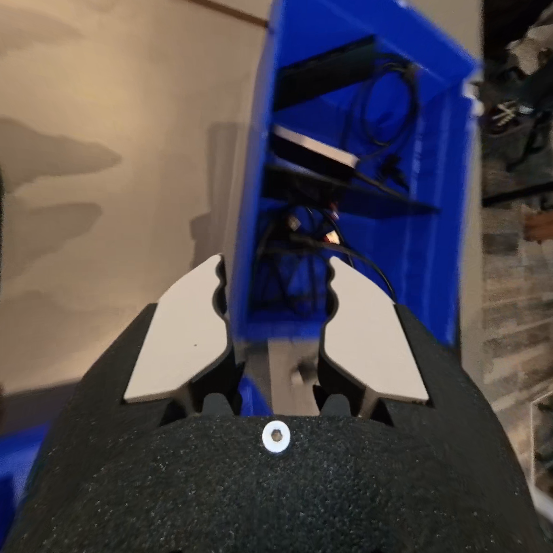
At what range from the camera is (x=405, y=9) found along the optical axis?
0.19 metres

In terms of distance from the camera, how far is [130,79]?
0.676 ft

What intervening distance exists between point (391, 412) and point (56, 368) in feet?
0.83

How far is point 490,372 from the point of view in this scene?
1655mm

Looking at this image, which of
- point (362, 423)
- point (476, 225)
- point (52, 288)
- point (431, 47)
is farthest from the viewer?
point (476, 225)

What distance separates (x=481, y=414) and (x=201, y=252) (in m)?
0.23

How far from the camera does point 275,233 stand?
10.00 inches

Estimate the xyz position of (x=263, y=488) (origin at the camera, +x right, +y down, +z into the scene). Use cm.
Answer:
(-0.2, 3.8, 4.1)

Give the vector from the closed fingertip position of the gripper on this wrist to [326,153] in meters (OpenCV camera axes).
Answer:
(0.044, -0.100, 0.064)

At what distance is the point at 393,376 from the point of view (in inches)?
2.52

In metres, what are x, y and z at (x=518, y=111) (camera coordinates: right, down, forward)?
(1.502, -1.028, 1.441)

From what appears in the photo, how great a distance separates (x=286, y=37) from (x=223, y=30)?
0.241 ft

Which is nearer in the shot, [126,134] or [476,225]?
[126,134]

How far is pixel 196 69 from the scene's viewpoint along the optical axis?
22.7 cm

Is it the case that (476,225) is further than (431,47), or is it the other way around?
(476,225)

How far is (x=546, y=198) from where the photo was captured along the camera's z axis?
190.5cm

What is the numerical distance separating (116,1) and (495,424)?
0.36 meters

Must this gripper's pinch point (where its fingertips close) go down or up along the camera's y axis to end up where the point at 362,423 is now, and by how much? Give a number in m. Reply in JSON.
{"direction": "down", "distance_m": 0.042}

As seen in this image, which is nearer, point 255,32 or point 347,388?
point 347,388

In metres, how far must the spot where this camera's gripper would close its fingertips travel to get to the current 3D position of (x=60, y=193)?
0.19

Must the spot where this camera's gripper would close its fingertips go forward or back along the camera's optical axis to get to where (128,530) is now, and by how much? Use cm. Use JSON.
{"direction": "back", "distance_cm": 10.6}

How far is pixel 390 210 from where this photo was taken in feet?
0.87

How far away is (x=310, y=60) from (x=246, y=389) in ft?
1.01

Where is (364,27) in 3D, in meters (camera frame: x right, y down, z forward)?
(0.078, -0.220, 0.206)

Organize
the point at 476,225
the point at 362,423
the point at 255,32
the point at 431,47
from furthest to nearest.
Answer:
the point at 476,225
the point at 255,32
the point at 431,47
the point at 362,423

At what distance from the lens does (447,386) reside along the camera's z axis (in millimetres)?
62

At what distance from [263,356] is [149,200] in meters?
0.20
